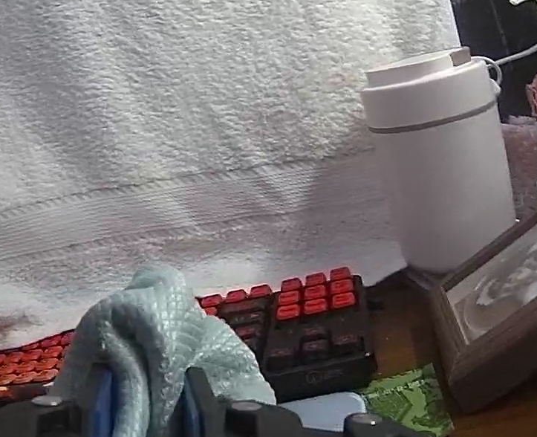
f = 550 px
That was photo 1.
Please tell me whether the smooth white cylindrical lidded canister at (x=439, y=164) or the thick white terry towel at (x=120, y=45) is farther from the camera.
the thick white terry towel
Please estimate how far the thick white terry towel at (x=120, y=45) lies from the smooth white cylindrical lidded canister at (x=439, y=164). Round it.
10 in
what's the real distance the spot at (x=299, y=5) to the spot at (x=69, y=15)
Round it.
7 in
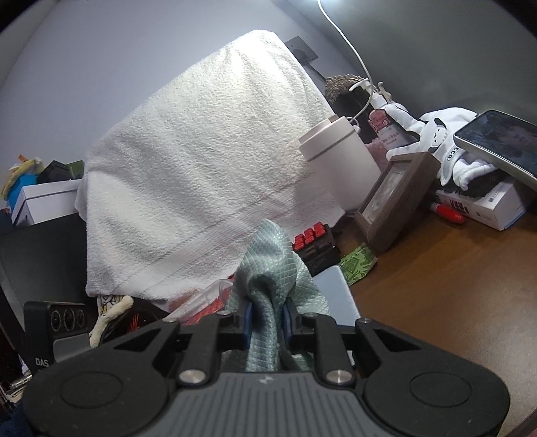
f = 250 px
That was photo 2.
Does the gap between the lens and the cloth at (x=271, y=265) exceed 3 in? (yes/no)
yes
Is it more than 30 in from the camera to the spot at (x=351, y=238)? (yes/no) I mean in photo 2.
no
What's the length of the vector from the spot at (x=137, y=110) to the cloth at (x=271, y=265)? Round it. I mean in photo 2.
19 in
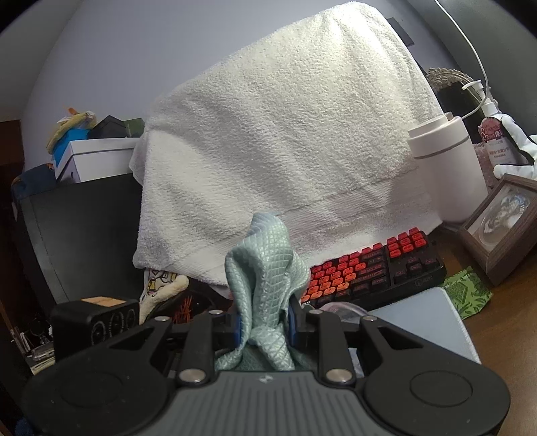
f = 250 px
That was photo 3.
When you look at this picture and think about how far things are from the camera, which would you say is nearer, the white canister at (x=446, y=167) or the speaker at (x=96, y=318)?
the speaker
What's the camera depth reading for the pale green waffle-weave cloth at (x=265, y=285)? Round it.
5 in
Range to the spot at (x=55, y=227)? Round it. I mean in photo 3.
13 in
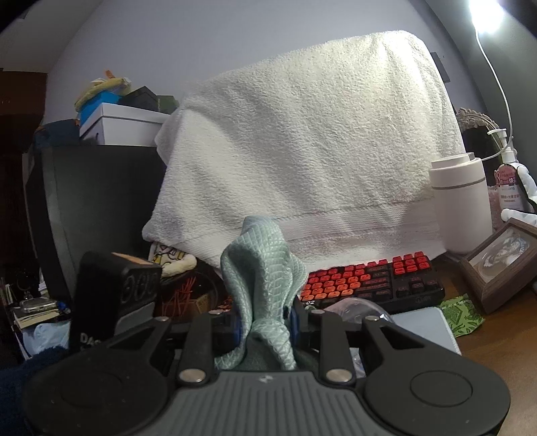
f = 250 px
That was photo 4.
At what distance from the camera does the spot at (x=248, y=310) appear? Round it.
4 in
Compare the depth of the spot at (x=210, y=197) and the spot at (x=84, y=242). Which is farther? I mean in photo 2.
the spot at (x=84, y=242)
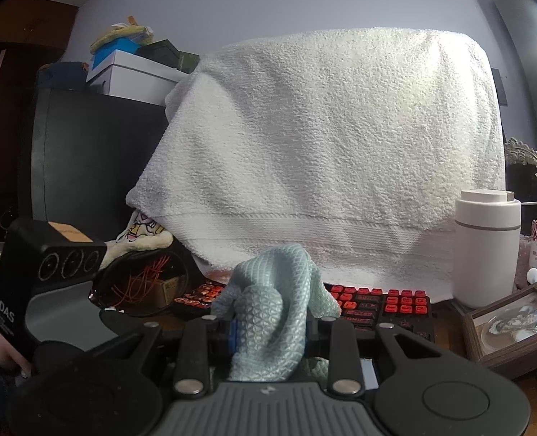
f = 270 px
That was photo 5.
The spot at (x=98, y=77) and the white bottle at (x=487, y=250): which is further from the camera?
the spot at (x=98, y=77)
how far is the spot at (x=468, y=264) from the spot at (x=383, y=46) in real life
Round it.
12 in
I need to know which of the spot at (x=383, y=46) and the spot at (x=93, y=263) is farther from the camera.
the spot at (x=383, y=46)
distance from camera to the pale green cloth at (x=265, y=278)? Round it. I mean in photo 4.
4 in
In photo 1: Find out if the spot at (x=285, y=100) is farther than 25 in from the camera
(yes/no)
no
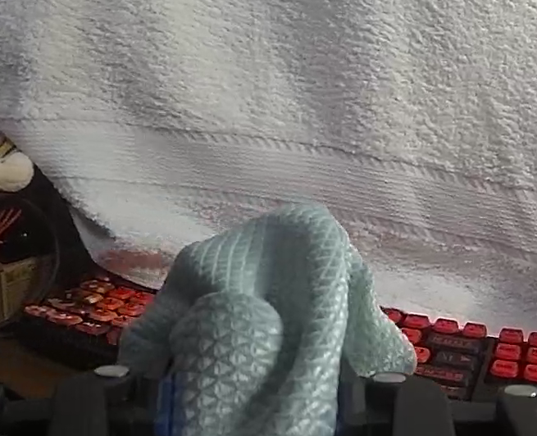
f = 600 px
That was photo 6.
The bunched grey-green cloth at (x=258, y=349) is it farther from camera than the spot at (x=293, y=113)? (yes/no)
no
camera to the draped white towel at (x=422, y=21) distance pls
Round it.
14 in
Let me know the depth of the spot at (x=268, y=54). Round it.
15 in
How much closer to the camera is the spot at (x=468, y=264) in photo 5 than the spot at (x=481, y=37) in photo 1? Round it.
9 in
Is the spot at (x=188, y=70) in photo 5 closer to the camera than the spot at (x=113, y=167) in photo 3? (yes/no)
no
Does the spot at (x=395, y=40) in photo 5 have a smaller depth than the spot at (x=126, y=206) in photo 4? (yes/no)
yes
